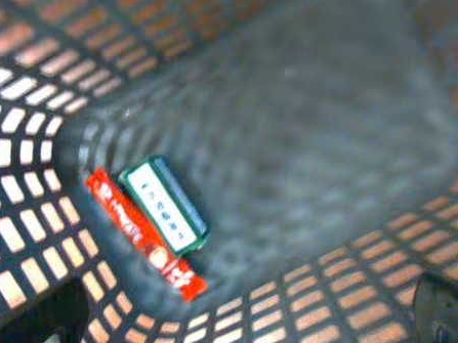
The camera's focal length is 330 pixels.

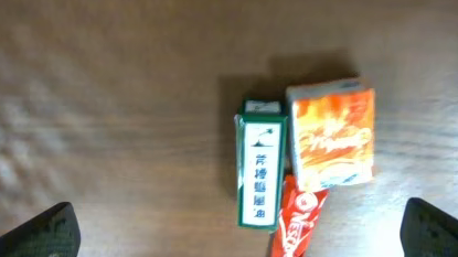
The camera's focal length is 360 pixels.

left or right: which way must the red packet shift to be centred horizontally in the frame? left
